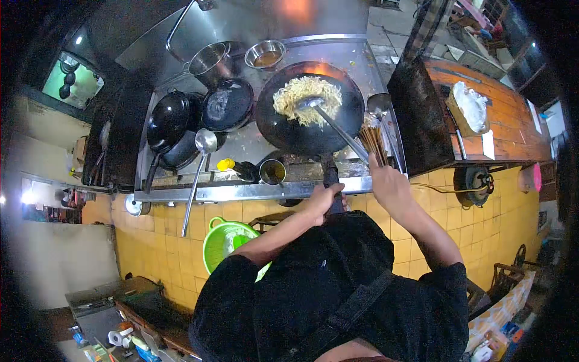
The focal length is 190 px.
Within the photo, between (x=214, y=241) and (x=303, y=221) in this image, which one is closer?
(x=303, y=221)

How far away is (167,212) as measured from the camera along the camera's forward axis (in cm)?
155.4

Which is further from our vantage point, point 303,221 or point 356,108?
point 356,108

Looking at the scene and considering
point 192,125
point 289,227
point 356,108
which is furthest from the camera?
point 192,125

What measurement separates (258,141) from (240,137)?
0.290ft

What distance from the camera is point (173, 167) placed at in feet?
2.738

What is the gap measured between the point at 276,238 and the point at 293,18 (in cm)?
119.5

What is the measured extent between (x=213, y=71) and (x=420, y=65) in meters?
1.072

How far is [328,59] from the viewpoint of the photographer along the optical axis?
2.559 feet

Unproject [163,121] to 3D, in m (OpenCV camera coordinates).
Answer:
(-0.674, -0.313, 0.822)

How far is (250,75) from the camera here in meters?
0.853

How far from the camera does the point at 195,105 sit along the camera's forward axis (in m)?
0.799

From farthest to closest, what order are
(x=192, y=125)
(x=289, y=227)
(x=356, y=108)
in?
(x=192, y=125) → (x=356, y=108) → (x=289, y=227)

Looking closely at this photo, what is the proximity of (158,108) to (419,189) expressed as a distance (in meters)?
1.872

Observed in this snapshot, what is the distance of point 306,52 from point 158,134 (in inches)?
35.75

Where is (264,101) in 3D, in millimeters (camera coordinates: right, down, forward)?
(-82, -301, 680)

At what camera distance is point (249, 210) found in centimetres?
142.8

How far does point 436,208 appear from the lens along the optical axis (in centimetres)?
110.6

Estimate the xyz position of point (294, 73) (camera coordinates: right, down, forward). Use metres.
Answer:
(0.033, -0.411, 0.642)

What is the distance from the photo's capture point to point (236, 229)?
872mm

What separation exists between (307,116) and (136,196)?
1.132 metres

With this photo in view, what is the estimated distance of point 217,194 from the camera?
1.402 m
